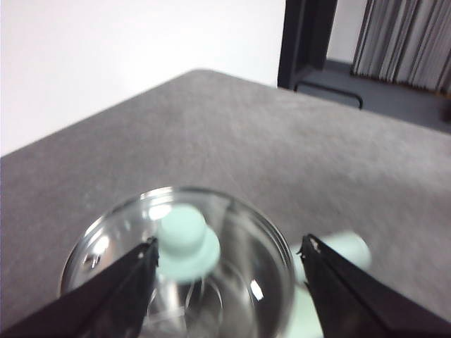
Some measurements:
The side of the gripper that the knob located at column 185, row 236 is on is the left.
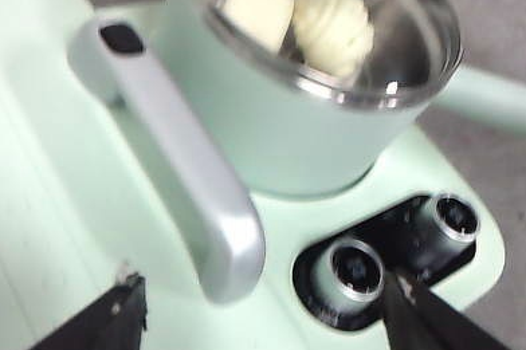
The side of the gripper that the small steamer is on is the right.
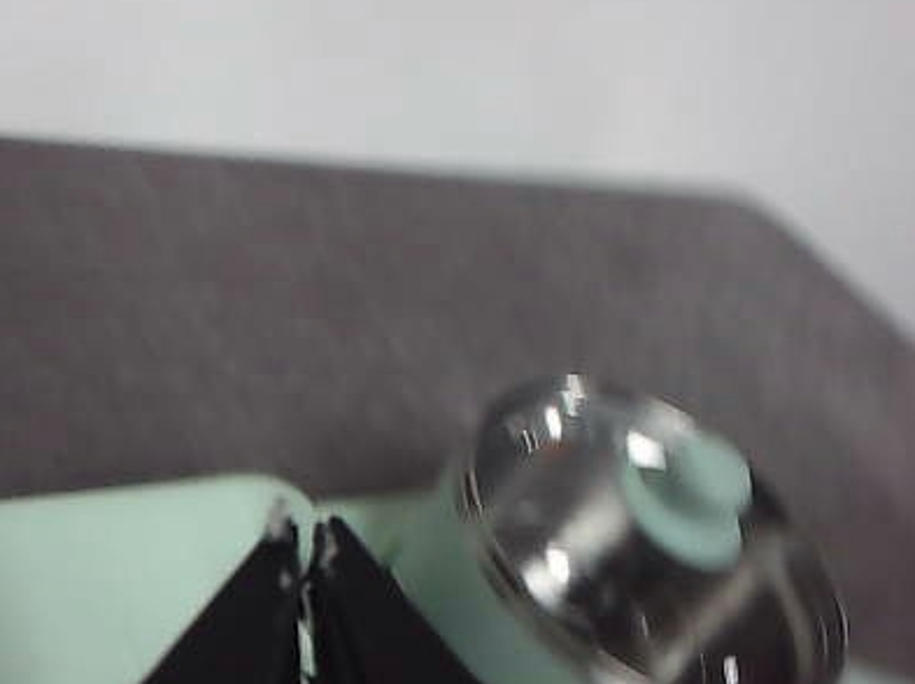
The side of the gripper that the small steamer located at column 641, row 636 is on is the right.
